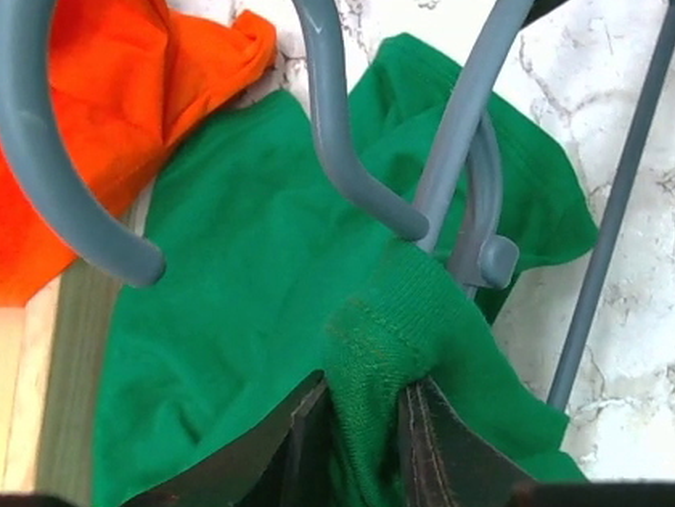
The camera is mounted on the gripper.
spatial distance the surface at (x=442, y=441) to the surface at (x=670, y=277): 9 in
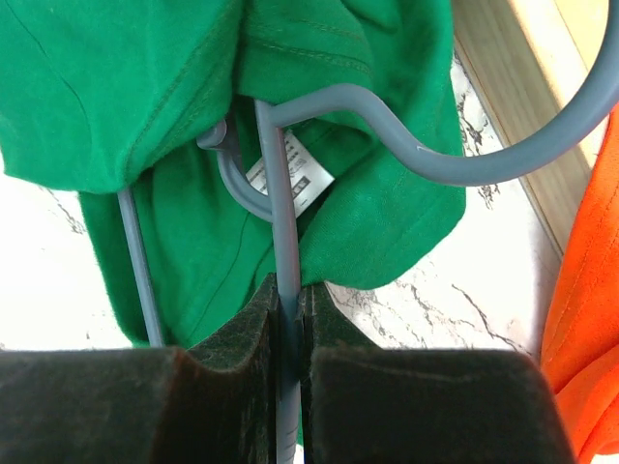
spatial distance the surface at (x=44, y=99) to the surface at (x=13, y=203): 4 in
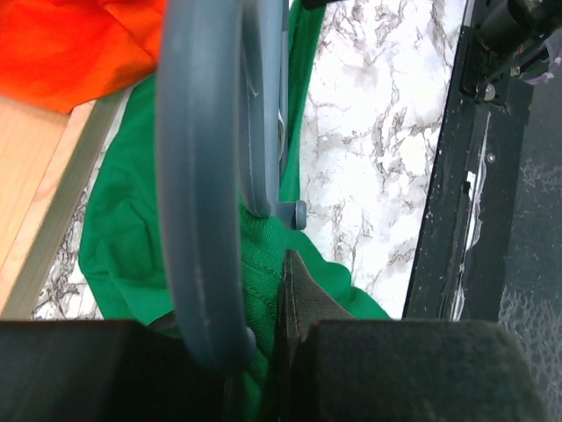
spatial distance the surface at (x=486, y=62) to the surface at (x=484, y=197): 8 in
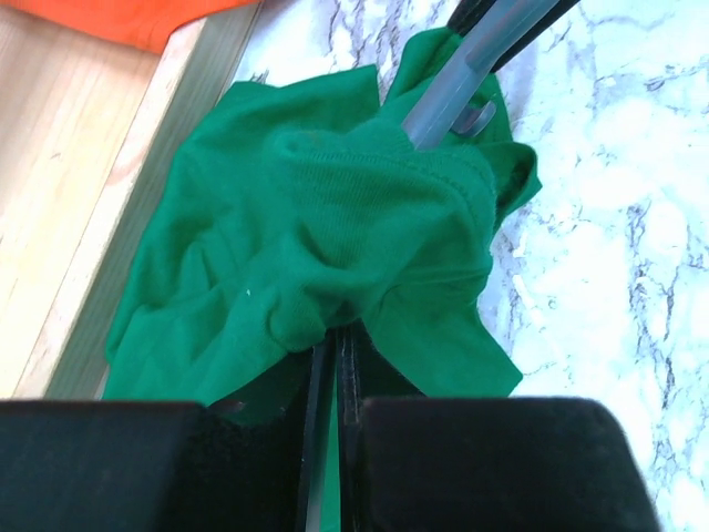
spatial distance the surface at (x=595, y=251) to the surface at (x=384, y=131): 9 in
